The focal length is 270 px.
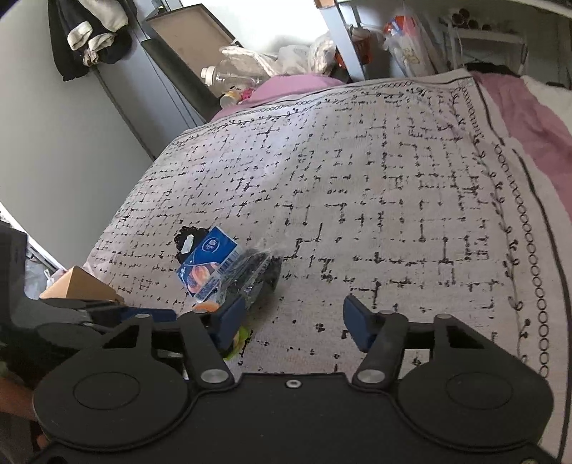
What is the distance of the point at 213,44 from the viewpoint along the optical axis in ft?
2.638

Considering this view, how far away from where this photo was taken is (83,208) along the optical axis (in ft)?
3.701

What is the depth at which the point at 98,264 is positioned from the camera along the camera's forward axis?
1.361ft

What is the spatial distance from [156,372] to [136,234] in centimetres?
45.3

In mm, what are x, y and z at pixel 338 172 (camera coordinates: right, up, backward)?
(52, 74, -308)

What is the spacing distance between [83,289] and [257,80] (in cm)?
75.8

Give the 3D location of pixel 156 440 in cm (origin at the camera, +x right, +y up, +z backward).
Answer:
(-2.6, -3.8, -3.4)

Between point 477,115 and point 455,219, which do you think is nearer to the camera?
point 455,219

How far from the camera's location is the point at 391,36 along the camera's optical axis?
0.627 m

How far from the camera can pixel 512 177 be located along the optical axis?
22.0 cm

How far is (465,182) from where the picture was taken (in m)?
0.237

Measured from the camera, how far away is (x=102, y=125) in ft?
3.874

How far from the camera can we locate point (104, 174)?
1.241m

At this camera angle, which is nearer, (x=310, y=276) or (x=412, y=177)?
(x=310, y=276)

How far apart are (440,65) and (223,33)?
0.839m

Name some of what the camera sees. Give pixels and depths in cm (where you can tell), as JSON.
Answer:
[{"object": "pink sheet", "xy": [529, 114]}, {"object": "bag", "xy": [250, 275], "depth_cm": 21.3}, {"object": "burger", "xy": [205, 307]}]

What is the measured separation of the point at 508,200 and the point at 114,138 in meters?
1.784

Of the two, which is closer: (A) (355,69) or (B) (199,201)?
(B) (199,201)
